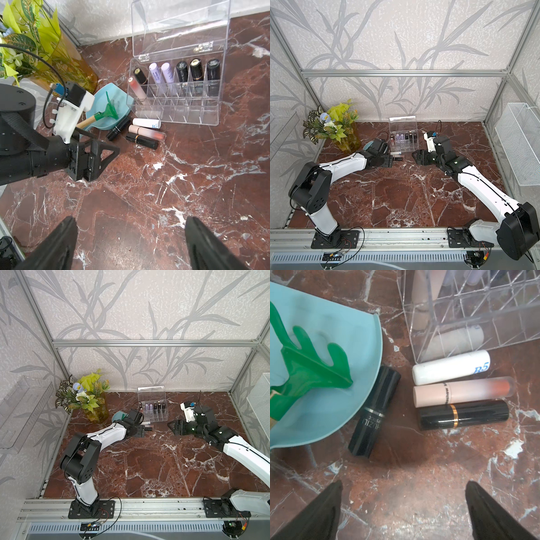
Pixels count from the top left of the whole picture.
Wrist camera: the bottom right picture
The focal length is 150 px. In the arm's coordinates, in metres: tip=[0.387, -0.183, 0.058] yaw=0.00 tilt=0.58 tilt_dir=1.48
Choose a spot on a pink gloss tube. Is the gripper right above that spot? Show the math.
Pink gloss tube: pixel (463, 393)
Spot straight below the gripper: (400, 467)
Error right in the picture ≈ 0.055 m
Error up in the picture ≈ 0.063 m
Picture right, in the arm's axes = (cos(yaw), sin(yaw)) = (cos(0.00), sin(0.00)) = (1.000, 0.000)
Picture up, in the arm's axes = (-sin(yaw), cos(yaw)) = (0.000, 1.000)
Move = error right × picture right + error up × picture up = 0.055 × (1.000, 0.000) + 0.063 × (0.000, 1.000) = (0.055, 0.063) m
New position = tip + move = (0.387, -0.183) + (0.055, 0.063) = (0.442, -0.120) m
Length of the move = √(0.055² + 0.063²) = 0.084 m
Lined up (within 0.02 m)? 0.084 ≥ 0.02, so no
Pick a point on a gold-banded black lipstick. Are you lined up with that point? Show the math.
Gold-banded black lipstick: pixel (463, 415)
Spot straight below the gripper: (400, 467)
Error right in the picture ≈ 0.054 m
Error up in the picture ≈ 0.045 m
Picture right, in the arm's axes = (cos(yaw), sin(yaw)) = (cos(0.00), sin(0.00)) = (1.000, 0.000)
Picture up, in the arm's axes = (-sin(yaw), cos(yaw)) = (0.000, 1.000)
Move = error right × picture right + error up × picture up = 0.054 × (1.000, 0.000) + 0.045 × (0.000, 1.000) = (0.054, 0.045) m
New position = tip + move = (0.387, -0.183) + (0.054, 0.045) = (0.441, -0.138) m
Length of the move = √(0.054² + 0.045²) = 0.070 m
Lined up (within 0.02 m)? 0.070 ≥ 0.02, so no
